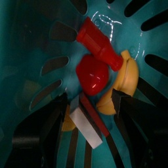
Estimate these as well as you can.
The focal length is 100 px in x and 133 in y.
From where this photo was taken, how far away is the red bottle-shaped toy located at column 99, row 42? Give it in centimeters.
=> 13.8 cm
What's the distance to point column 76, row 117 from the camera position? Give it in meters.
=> 0.168 m
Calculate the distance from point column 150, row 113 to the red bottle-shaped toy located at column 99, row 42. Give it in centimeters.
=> 8.8 cm
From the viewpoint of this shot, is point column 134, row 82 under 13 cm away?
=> no
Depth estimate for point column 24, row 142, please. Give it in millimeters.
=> 70 mm
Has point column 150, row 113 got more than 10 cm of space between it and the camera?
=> no
